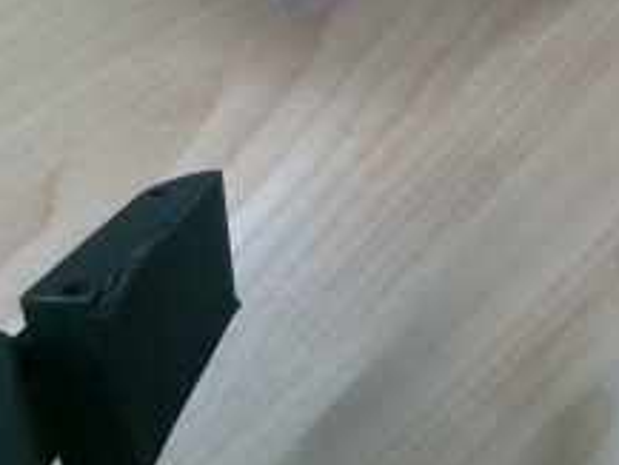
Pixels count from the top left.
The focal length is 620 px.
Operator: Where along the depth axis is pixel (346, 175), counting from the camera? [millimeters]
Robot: 154 millimeters
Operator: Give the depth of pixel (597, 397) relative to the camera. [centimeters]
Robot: 11.9 centimeters
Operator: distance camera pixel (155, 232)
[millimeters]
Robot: 79 millimeters
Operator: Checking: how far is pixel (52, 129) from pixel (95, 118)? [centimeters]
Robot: 1.1 centimeters
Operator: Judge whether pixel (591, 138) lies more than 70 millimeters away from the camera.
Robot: yes
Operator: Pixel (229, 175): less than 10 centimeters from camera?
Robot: no
